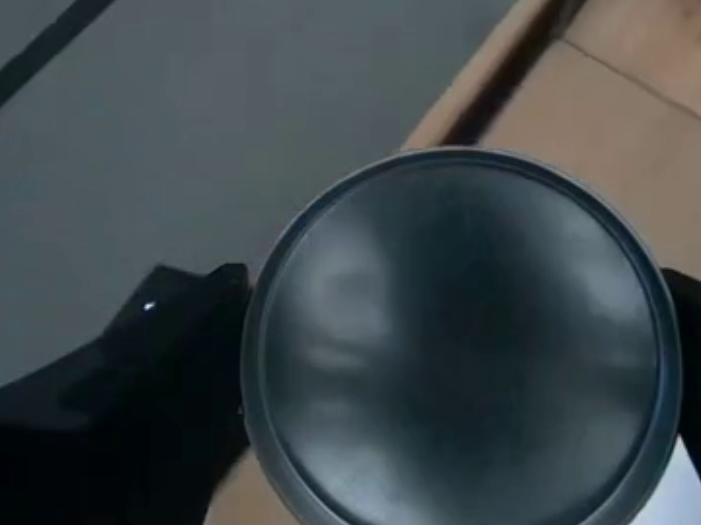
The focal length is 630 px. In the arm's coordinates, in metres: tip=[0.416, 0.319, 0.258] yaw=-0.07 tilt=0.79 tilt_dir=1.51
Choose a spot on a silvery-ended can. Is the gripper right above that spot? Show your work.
Silvery-ended can: at (459, 348)
Going straight down, the gripper lands at: (463, 304)
Offset right in the image ≈ -0.001 m
Offset up in the image ≈ -0.010 m
Image right, in the arm's axes = (cos(yaw), sin(yaw)) = (cos(-0.07), sin(-0.07)) = (0.998, -0.070)
Image up, in the arm's axes = (-sin(yaw), cos(yaw)) = (0.070, 0.998)
Move = offset right × image right + offset up × image up = -0.001 × (0.998, -0.070) + (-0.010) × (0.070, 0.998) = (-0.002, -0.010) m
Target = tip + move = (0.416, 0.319) + (-0.002, -0.010) = (0.414, 0.309) m
Distance to move = √((-0.002)² + (-0.010)²) = 0.010 m
Lined up (within 0.02 m)? 0.010 < 0.02, so yes
